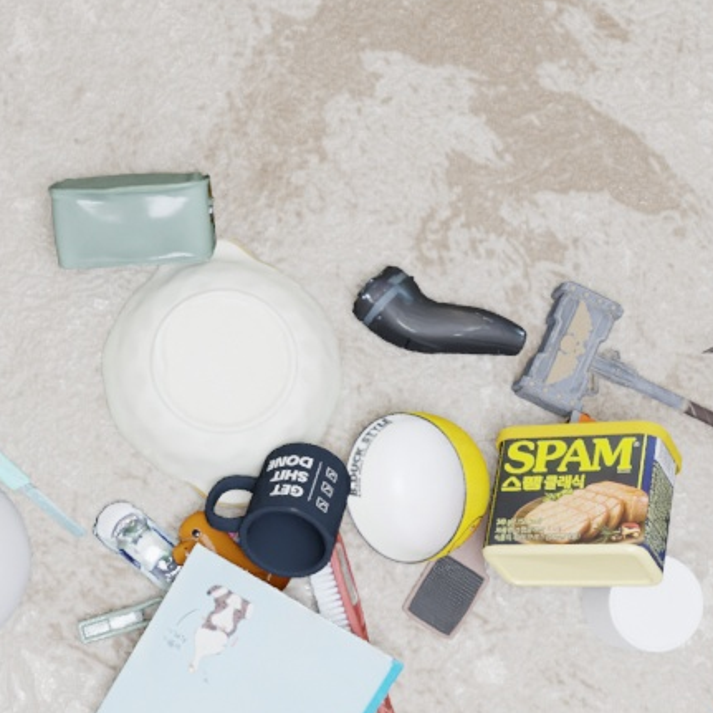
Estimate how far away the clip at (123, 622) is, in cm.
117.3
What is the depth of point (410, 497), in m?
1.147
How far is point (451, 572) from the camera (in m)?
1.210
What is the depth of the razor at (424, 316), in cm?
121.4
